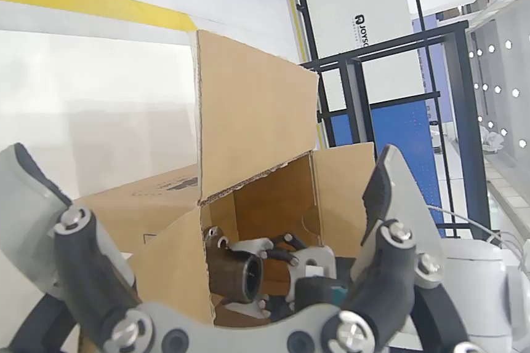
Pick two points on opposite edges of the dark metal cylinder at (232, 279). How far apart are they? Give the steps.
True size ≈ 5.2 cm
Opposite edges: (230, 301), (236, 251)
Size in pixels = √((236 − 230)² + (301 − 251)²) = 50 px
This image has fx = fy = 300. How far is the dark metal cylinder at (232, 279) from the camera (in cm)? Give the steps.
Distance = focal length × true size / size in pixels = 300 × 5.2 / 50 = 31.2 cm
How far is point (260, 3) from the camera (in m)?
2.315
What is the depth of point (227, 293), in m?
0.309
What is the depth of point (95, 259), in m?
0.075
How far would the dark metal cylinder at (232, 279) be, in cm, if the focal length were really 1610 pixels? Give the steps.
Distance = focal length × true size / size in pixels = 1610 × 5.2 / 50 = 167.4 cm
